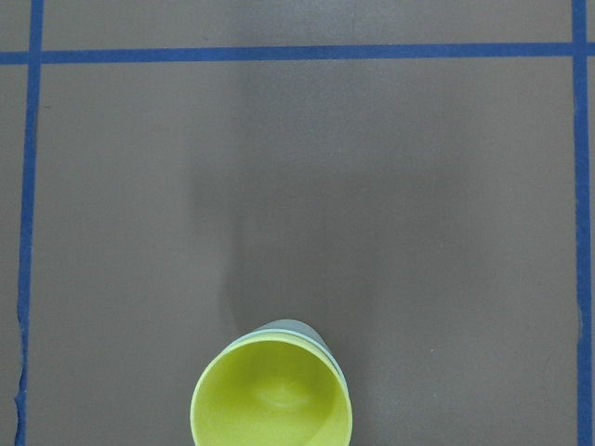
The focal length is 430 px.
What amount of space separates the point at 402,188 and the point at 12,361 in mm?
314

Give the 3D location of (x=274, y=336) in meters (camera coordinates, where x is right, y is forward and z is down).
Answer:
(-0.013, 0.234, 0.063)

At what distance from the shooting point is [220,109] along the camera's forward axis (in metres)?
0.316

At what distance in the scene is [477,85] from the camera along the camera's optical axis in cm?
30.6

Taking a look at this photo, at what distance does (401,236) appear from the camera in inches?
12.00

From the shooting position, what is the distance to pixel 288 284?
30.8cm

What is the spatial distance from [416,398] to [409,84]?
0.731ft

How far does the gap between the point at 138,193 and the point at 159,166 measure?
0.082 ft

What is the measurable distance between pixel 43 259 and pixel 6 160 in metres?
0.081

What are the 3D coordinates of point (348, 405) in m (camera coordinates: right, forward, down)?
(0.026, 0.218, 0.094)

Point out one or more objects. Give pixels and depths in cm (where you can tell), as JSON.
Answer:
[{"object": "yellow cup", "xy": [271, 398], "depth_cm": 28.3}, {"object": "green cup", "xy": [295, 326]}]

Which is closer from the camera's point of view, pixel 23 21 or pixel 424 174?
pixel 424 174

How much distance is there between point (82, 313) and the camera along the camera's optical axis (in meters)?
0.316

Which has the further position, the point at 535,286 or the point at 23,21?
the point at 23,21

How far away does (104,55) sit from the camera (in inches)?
12.70

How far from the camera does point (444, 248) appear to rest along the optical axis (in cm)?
30.3

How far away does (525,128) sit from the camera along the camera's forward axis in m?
0.303

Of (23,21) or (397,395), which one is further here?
(23,21)
